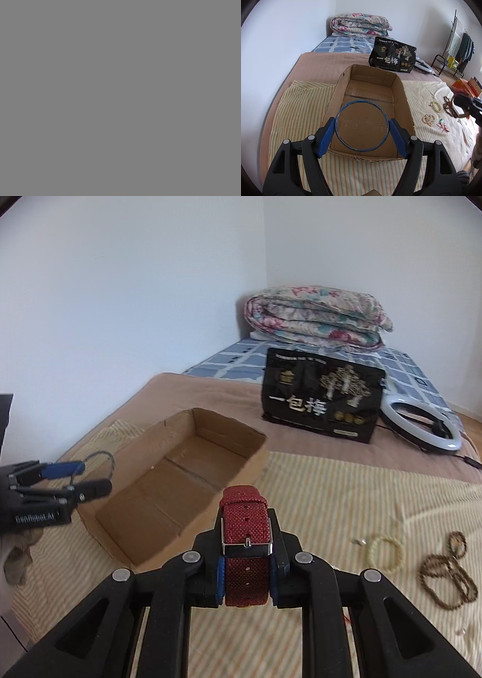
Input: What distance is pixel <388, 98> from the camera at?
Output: around 29.1 cm
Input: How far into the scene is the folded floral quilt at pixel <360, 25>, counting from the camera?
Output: around 86.1 cm
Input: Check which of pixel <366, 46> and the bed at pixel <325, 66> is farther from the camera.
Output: pixel <366, 46>
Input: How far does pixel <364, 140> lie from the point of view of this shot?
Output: around 18.9 cm
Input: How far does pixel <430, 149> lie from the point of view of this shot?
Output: around 5.5 cm
